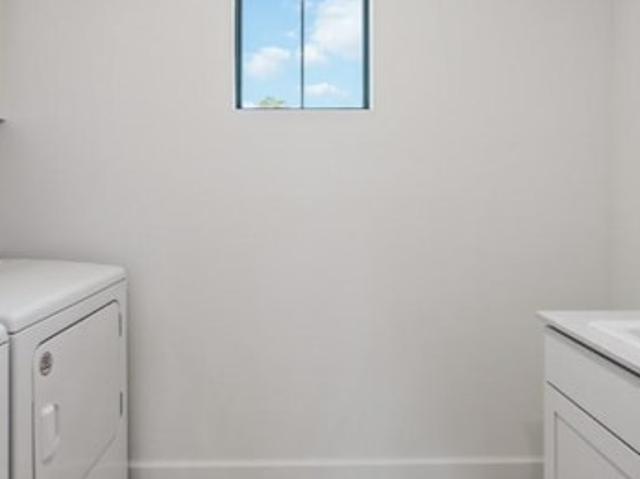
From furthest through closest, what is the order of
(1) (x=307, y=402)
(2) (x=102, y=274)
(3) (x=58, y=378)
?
(1) (x=307, y=402) → (2) (x=102, y=274) → (3) (x=58, y=378)

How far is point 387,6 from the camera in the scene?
2.42 m

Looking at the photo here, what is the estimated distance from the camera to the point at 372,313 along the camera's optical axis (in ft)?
8.38

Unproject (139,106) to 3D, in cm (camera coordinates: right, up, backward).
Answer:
(-71, 53, -243)

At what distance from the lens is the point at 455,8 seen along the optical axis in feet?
8.00

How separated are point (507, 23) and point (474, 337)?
126 cm

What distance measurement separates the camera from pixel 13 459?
1.53 m

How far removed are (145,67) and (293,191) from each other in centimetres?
76

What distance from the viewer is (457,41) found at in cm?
245

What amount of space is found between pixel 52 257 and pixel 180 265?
498 mm

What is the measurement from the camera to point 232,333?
2537 mm

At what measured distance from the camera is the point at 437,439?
2601 millimetres

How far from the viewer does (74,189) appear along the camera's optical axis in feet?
8.05

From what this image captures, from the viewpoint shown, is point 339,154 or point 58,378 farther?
point 339,154

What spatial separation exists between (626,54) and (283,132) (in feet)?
4.46

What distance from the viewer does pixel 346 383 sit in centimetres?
257

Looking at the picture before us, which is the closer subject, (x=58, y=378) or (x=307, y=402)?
(x=58, y=378)

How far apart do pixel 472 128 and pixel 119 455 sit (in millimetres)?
1815

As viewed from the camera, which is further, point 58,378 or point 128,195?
point 128,195

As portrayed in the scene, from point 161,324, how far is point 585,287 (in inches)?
66.5

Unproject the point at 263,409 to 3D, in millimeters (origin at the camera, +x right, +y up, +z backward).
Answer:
(-224, -662, -2567)

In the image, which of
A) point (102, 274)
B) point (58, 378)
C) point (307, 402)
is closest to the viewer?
point (58, 378)

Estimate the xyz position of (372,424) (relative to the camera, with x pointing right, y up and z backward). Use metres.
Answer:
(0.21, -0.72, -2.59)
